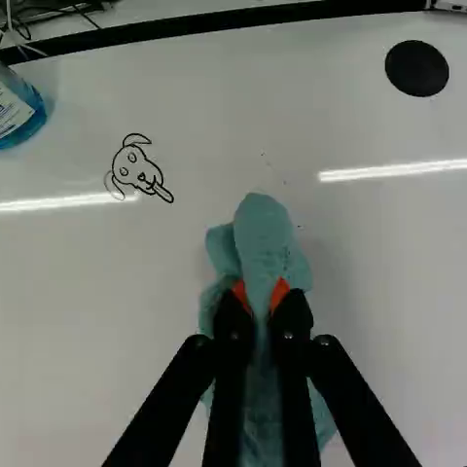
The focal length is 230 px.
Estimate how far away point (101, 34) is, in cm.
32.6
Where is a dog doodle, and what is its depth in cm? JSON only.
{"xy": [137, 174], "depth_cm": 30.5}
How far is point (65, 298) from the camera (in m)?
0.283
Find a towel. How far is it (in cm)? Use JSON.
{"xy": [266, 238], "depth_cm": 16.6}
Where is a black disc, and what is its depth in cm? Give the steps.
Pixel: (417, 68)
Edges: (384, 68), (449, 68)
Apparent size = 449 - 384 = 65 px
Physical size ≈ 9.2 cm
Depth = focal length · physical size / apparent size = 230 · 9.2 / 65 = 32.6 cm
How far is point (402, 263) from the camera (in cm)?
28.8
